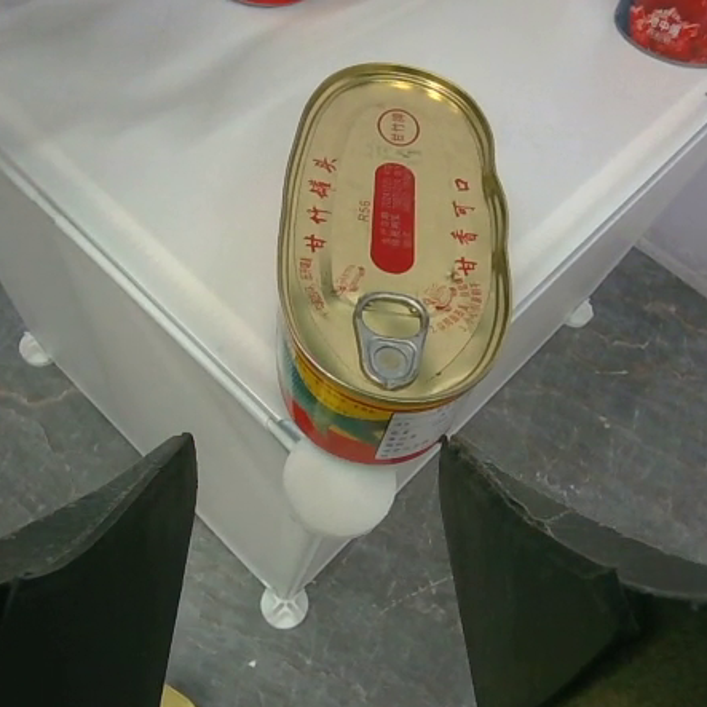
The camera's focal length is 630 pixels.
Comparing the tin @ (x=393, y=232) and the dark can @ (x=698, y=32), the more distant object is the dark can.
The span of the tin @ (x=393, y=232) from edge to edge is 7.0 centimeters.
